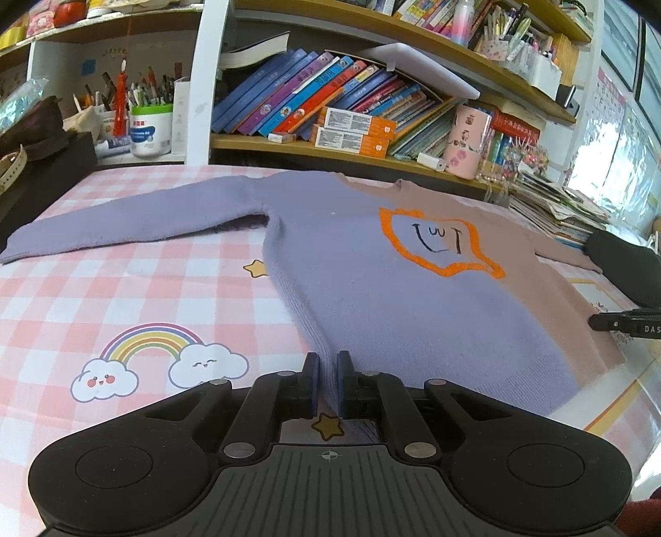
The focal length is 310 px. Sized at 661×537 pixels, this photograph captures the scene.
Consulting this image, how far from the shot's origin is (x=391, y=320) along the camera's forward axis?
0.20 meters

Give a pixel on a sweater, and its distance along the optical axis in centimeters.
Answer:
(393, 289), 24.1 centimeters

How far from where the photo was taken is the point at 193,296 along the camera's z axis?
0.20 m

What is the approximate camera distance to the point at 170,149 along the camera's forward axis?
1.634 feet

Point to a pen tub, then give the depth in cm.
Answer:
[151,128], 44.4 cm

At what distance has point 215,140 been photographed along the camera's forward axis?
0.47m

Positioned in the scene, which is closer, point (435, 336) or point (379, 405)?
point (379, 405)

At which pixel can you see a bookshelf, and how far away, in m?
(275, 145), 0.503 m

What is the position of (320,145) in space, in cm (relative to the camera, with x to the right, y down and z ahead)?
(-1.9, -26.0, 53.2)

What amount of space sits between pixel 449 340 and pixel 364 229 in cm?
15.7

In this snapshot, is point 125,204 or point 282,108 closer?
point 125,204

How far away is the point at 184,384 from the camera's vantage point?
144mm

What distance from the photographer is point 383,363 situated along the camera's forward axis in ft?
0.56

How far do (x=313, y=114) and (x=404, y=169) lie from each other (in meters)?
0.21

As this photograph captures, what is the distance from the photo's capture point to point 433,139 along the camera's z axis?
62.8 cm

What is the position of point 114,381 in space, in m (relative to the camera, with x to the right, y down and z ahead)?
(-0.117, 0.052, 0.131)

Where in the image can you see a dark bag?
(37,136)

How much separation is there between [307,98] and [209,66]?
210 millimetres

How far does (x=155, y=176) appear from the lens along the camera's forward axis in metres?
0.39

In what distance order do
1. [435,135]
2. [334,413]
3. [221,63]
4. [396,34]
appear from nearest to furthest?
[334,413] → [221,63] → [396,34] → [435,135]

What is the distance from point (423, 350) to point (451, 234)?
0.689 feet
